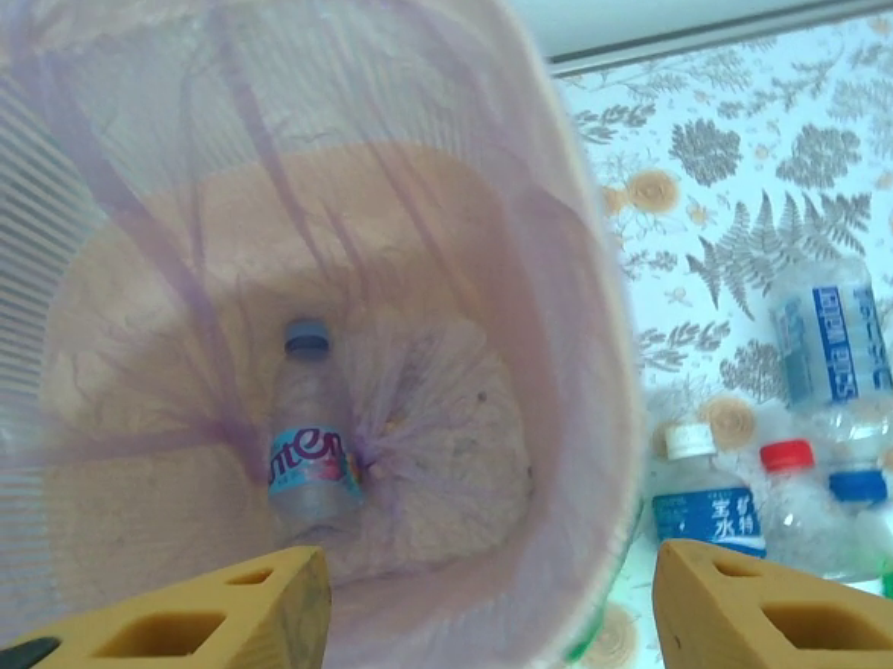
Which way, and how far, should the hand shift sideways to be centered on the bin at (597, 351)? Right 2.8 centimetres
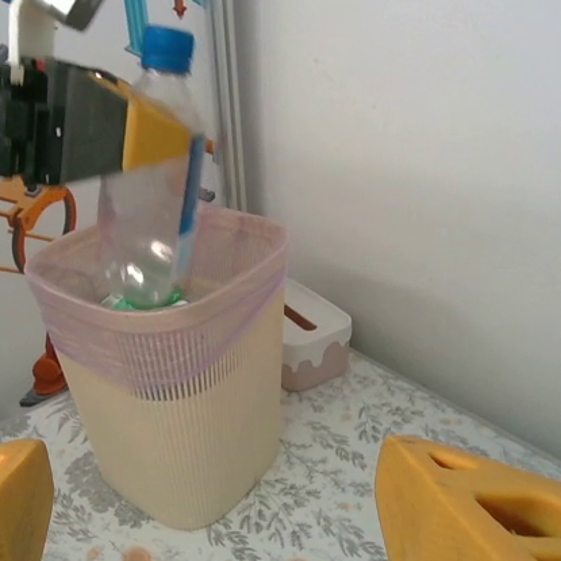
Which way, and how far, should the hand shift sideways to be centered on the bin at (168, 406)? Left 4.1 centimetres
